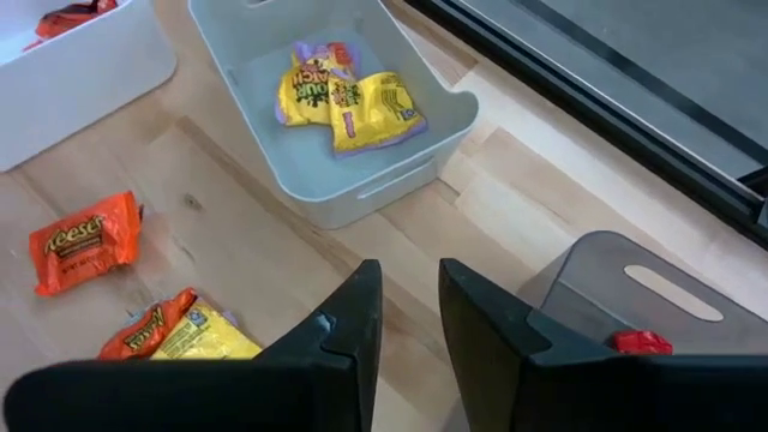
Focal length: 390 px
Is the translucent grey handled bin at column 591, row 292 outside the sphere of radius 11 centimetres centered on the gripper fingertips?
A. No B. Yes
B
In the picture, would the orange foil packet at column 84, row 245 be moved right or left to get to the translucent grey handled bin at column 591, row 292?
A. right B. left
A
